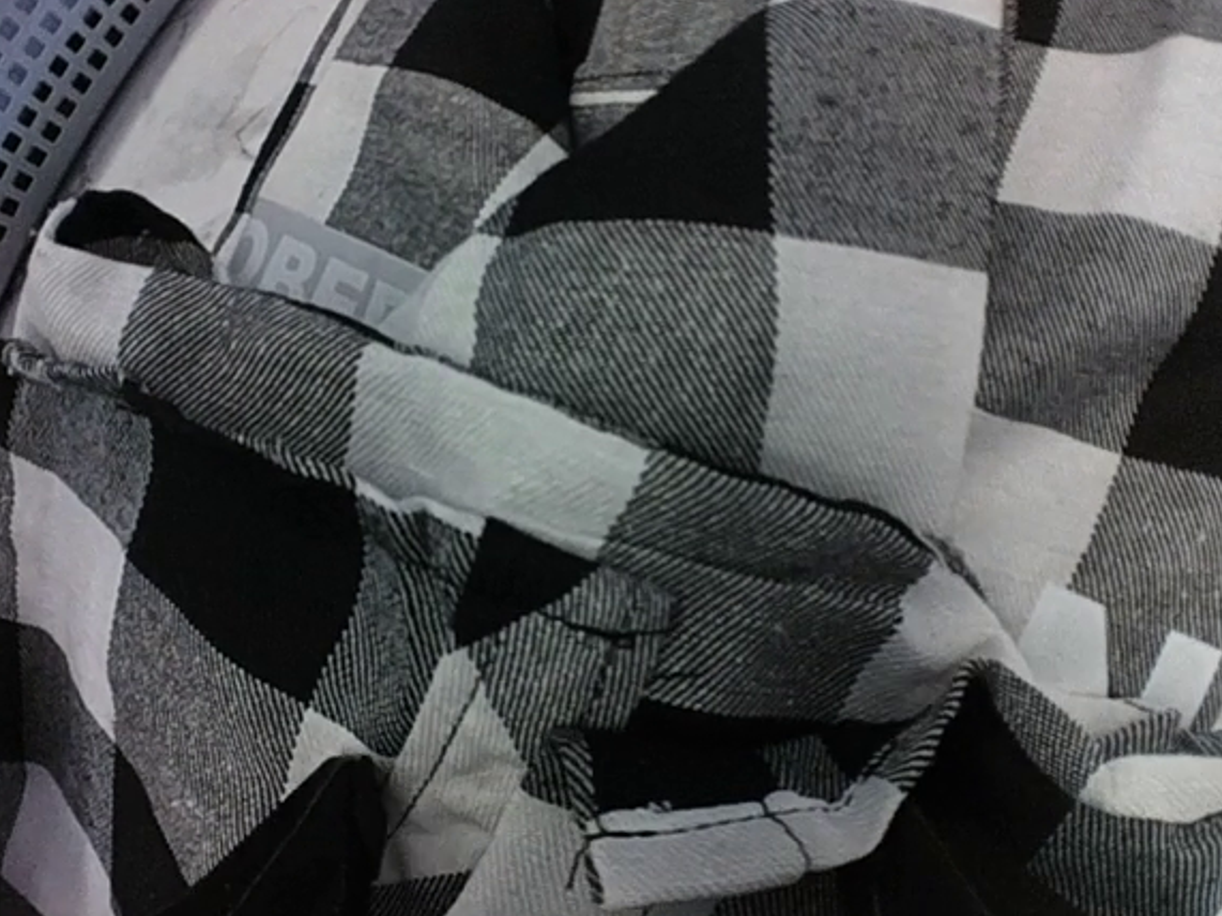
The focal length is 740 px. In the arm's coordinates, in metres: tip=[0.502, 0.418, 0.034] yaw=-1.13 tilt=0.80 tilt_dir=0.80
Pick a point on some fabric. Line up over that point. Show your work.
Fabric: pixel (765, 553)
Where the gripper would land: (600, 798)
Offset right in the image ≈ 0.025 m
Offset up in the image ≈ 0.032 m
Image right, in the arm's axes = (cos(yaw), sin(yaw)) = (cos(-1.13), sin(-1.13)) = (0.427, -0.904)
Image up, in the arm's axes = (-sin(yaw), cos(yaw)) = (0.904, 0.427)
Move = offset right · image right + offset up · image up = 0.025 · (0.427, -0.904) + 0.032 · (0.904, 0.427) = (0.040, -0.009) m
Target = tip + move = (0.502, 0.418) + (0.040, -0.009) = (0.542, 0.409) m
Length of the move = √(0.040² + (-0.009)²) = 0.041 m
Lined up before the move (within 0.02 m)? 0.041 ≥ 0.02, so no
